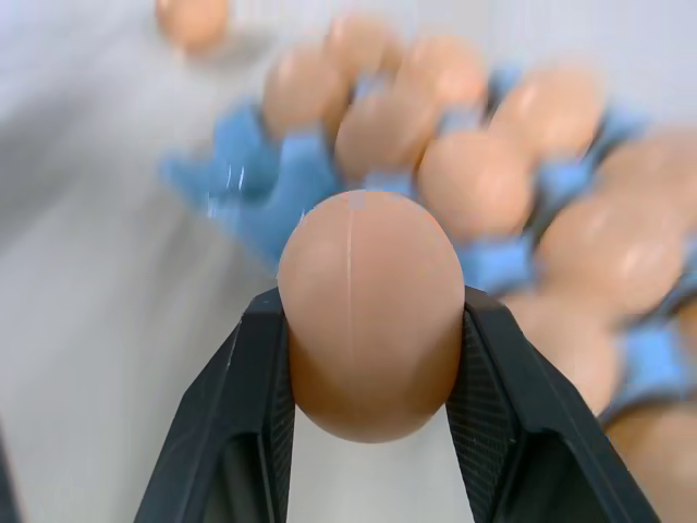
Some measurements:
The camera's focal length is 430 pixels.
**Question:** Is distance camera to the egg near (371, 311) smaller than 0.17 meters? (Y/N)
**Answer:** Y

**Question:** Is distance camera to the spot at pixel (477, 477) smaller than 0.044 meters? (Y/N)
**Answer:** N

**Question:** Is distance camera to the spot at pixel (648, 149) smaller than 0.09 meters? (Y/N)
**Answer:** N

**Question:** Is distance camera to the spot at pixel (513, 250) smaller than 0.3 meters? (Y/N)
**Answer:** Y

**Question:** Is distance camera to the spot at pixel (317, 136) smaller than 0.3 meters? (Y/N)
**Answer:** Y

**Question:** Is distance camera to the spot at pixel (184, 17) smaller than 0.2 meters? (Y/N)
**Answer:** N

